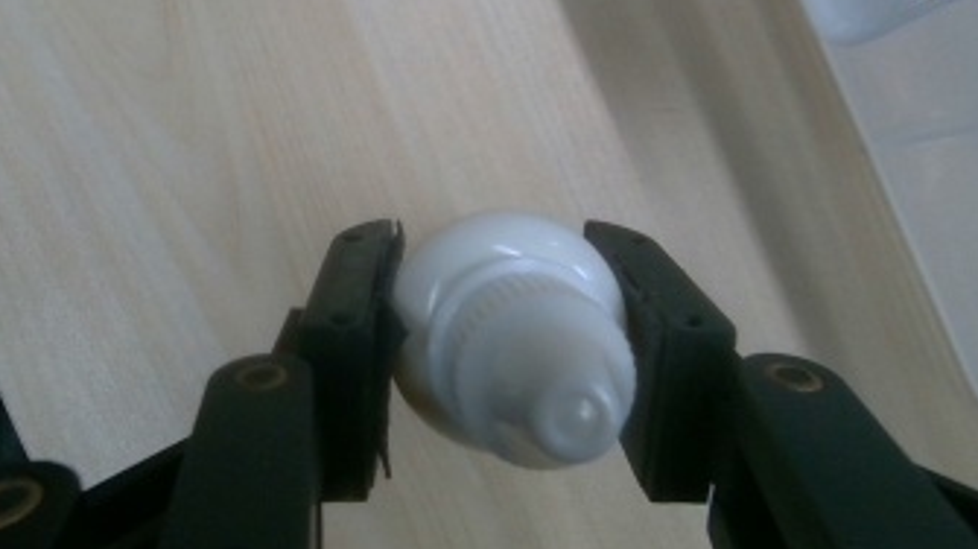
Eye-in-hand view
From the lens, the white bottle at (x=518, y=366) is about 7 centimeters away.
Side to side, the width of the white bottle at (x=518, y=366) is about 3 centimeters.
